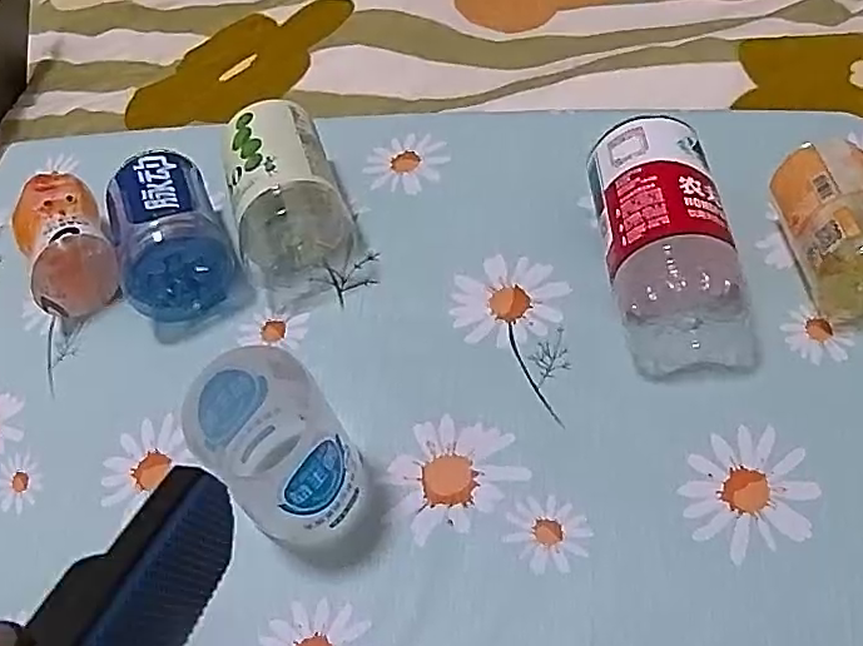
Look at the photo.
Q: Sliding the yellow cup at <847, 222> straight sideways out of the frame, which way is the shorter trip, right or left?
A: right
Q: Which way, right or left in the camera's view, would the blue cup at <170, 234> move if kicked on the side turned toward the yellow cup at <847, 222>?
A: left
Q: After a 180-degree roll of the camera about its lens axis, is the red-label cup at <671, 240> pictured to the right or left of the orange cup at <64, 240>?
A: left
